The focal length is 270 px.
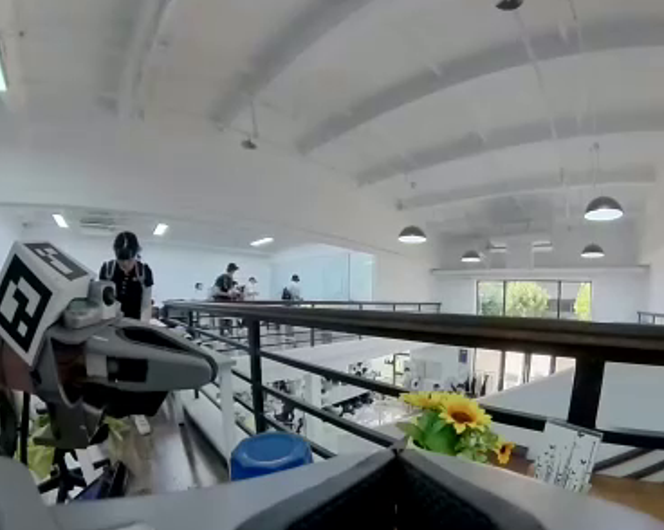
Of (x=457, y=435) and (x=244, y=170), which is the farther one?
(x=244, y=170)

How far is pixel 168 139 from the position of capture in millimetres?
3701

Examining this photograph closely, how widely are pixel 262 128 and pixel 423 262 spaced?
3.89 metres

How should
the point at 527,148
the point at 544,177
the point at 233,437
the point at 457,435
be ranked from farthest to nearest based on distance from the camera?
the point at 544,177, the point at 527,148, the point at 233,437, the point at 457,435

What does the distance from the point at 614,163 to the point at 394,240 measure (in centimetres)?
425.3

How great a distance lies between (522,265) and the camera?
473.0cm

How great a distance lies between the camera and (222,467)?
144.8 cm

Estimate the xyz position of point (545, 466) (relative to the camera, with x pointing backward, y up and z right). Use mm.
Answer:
(-254, -297, 310)

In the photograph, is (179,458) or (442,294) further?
(442,294)

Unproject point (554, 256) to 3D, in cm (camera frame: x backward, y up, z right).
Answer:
(-442.3, 34.9, 446.4)

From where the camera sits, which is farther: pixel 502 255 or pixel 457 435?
pixel 502 255

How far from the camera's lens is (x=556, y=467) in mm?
238

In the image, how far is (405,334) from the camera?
0.70 m

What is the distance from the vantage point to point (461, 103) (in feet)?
10.21

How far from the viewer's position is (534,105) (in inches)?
106.24

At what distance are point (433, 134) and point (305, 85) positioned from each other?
74.89 inches

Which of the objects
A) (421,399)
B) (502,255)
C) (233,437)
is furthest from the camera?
(502,255)

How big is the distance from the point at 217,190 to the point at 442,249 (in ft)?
14.47

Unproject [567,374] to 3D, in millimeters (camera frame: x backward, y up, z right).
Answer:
(-1228, -661, 1490)

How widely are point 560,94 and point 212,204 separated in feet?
16.15

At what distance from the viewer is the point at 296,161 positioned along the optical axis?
4775mm

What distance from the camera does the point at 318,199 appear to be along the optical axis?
506.3 cm

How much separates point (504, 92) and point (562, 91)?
0.70 meters
